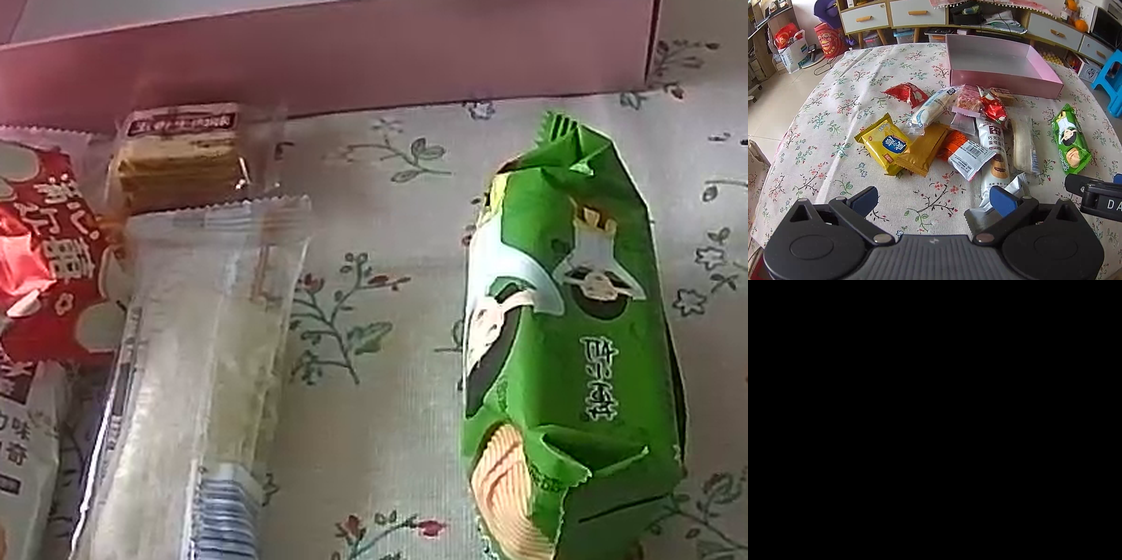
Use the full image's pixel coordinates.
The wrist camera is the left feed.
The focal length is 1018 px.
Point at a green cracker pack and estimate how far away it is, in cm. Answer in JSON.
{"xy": [572, 392], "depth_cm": 20.1}
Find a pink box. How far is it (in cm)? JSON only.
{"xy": [328, 33], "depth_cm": 30.2}
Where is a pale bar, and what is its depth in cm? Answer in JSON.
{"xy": [206, 406], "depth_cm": 23.7}
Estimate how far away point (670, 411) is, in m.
0.207
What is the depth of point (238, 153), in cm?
29.0
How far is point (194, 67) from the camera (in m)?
0.308
